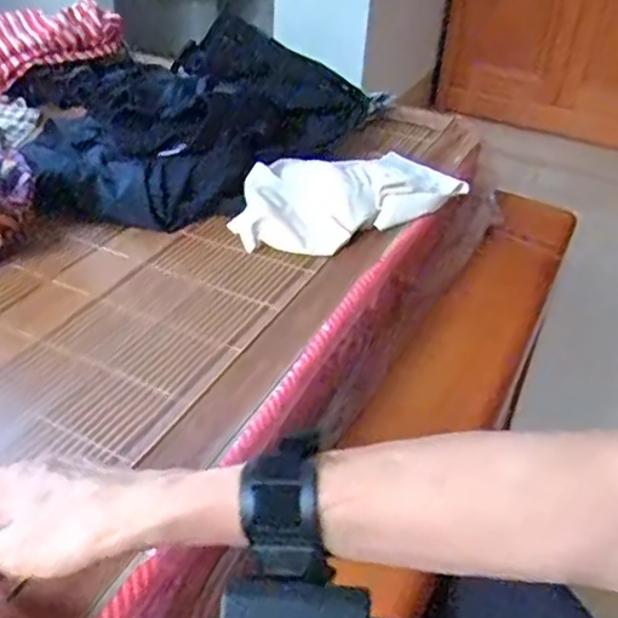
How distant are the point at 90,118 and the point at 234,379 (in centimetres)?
45.0

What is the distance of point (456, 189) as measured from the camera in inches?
29.67

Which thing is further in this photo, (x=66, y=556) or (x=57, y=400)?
(x=57, y=400)

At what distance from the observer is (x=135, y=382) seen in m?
0.53

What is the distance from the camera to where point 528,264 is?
86.6 centimetres

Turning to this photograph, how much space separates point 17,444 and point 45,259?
23.1 centimetres

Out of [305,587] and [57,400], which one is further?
[57,400]

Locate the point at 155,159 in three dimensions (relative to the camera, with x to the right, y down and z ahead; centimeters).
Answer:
(-16.8, -16.4, 75.1)

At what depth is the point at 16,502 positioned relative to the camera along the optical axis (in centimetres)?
34.7

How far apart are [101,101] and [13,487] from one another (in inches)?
23.06

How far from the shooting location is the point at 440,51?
2061 millimetres

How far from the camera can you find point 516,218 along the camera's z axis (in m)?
0.95

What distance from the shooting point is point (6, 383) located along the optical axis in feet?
1.73

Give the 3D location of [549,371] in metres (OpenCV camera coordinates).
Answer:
(0.253, 0.065, 0.741)

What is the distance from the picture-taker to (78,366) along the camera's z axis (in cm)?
54.4

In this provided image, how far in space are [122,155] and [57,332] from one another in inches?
10.40

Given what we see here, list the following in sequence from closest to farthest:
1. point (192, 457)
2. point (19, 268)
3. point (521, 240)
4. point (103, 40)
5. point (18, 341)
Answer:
1. point (192, 457)
2. point (18, 341)
3. point (19, 268)
4. point (521, 240)
5. point (103, 40)

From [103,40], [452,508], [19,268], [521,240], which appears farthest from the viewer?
[103,40]

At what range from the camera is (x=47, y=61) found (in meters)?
0.99

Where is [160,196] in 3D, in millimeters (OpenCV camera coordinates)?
(-156, -118, 721)

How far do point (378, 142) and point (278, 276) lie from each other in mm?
320

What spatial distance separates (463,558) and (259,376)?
0.27 m

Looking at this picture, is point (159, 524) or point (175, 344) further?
point (175, 344)
